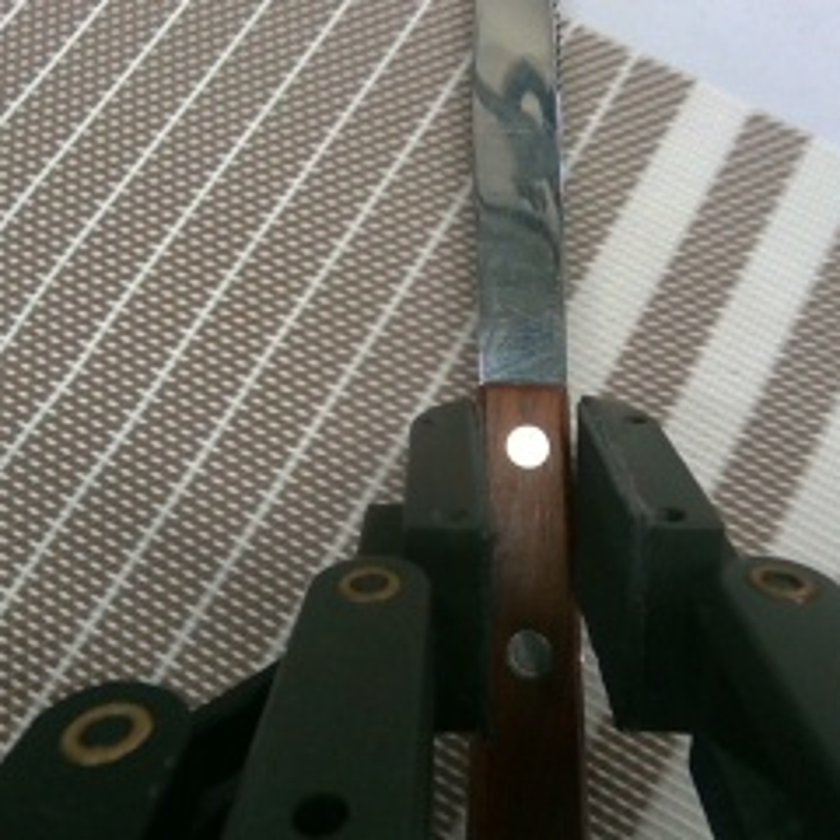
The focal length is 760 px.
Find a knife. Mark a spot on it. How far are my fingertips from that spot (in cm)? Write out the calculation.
Where the fingertips would meet: at (517, 463), depth ≈ 11.2 cm
Knife: at (526, 803), depth ≈ 7.8 cm
Ahead = object depth - fingertip depth = 7.8 - 11.2 = -3.4 cm
Right of the fingertips ≈ -0.2 cm
Down from the fingertips ≈ 3.3 cm
Straight-line distance = √(ahead² + right² + down²) = √((-3.4)² + (-0.2)² + 3.3²) = 4.7 cm
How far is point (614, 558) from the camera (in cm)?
7.7
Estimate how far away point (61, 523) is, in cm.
11.4
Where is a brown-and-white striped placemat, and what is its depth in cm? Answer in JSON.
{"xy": [96, 243], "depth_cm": 12.5}
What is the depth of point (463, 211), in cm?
12.8
